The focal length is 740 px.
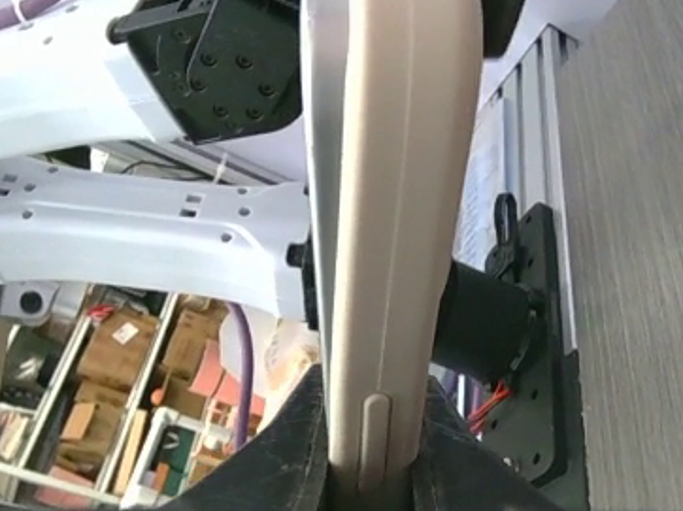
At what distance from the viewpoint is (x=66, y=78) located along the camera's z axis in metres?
0.31

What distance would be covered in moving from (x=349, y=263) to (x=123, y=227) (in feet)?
1.09

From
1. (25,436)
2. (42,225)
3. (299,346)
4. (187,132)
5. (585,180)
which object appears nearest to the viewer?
(187,132)

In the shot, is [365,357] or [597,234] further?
[597,234]

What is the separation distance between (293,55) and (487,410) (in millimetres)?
254

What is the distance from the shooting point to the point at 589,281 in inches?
16.20

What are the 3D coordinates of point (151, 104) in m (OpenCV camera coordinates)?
(-0.075, -0.060, 0.302)

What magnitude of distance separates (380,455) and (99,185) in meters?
0.35

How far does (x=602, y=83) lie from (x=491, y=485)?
0.46m

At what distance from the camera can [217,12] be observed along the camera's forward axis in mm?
262

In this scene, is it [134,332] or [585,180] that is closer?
[585,180]

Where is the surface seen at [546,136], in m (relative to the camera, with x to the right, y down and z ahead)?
(0.153, -0.088, 0.548)

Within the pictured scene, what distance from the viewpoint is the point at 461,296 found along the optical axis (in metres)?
0.41

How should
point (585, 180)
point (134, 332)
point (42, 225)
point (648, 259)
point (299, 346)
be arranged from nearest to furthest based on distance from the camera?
point (648, 259), point (42, 225), point (585, 180), point (299, 346), point (134, 332)

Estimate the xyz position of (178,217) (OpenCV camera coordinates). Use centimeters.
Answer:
(-8.5, -1.9, 39.5)

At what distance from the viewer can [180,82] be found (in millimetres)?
290

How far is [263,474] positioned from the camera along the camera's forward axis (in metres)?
0.09

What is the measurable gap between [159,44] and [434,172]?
231 mm

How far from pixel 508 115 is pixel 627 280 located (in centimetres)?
28.8

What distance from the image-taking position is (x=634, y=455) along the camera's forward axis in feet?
1.04

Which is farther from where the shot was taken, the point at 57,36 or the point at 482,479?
the point at 57,36

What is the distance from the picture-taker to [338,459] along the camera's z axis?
0.306 ft

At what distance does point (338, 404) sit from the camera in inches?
3.53
